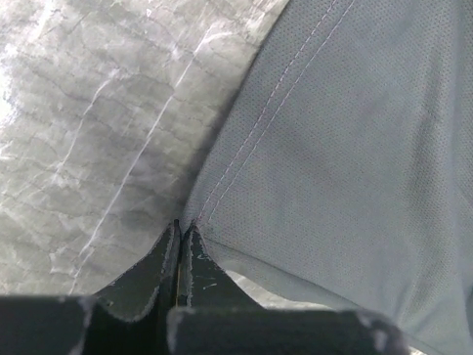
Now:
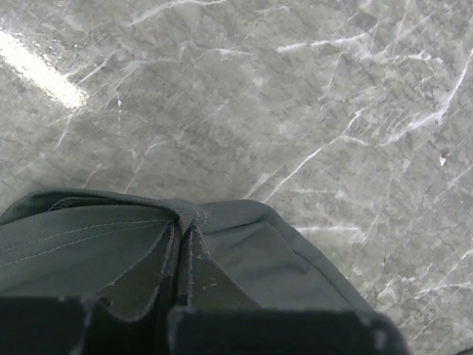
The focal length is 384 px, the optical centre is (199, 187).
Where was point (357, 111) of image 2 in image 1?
out of view
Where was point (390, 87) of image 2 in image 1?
out of view
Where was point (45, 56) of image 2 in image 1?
out of view
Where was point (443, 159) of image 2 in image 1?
out of view
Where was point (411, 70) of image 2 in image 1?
out of view
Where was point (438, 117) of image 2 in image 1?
out of view
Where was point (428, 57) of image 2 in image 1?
out of view
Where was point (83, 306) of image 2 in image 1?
on the gripper
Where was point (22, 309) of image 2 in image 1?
on the gripper
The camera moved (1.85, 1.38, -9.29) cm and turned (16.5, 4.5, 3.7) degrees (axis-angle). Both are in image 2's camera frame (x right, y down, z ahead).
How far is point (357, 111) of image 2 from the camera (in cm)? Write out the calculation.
In image 1: out of view, so can't triangulate
Estimated depth ≈ 29.4 cm
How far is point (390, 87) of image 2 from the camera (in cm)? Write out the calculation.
In image 1: out of view, so can't triangulate
Estimated depth ≈ 30.5 cm
